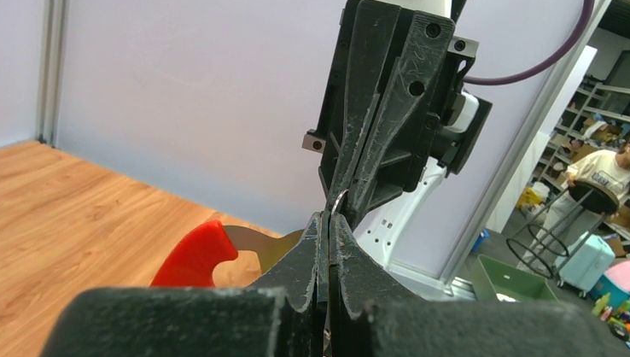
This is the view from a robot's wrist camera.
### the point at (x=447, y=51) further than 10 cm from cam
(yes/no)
Yes

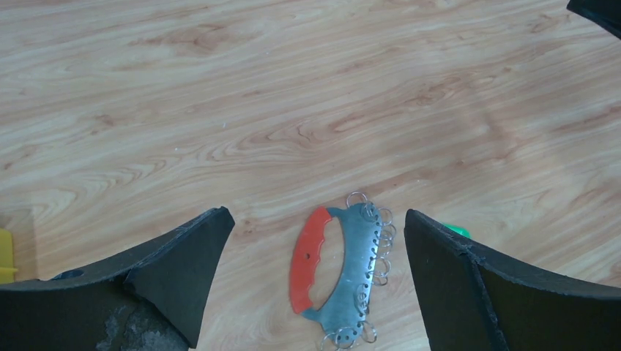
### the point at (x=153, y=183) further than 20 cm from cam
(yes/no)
Yes

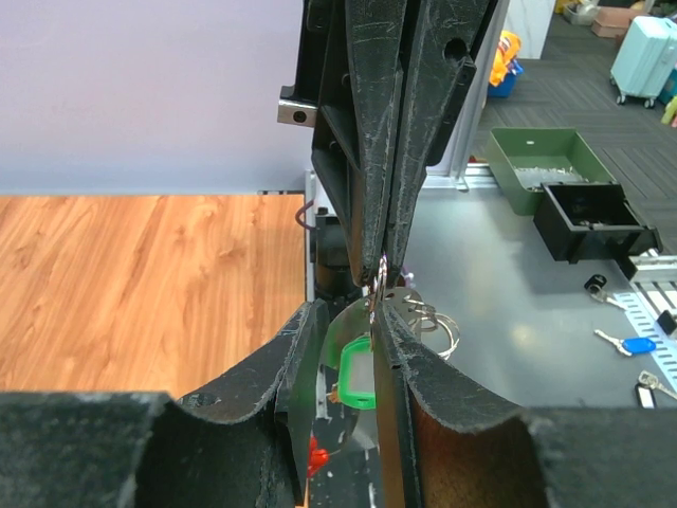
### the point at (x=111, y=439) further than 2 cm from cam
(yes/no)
Yes

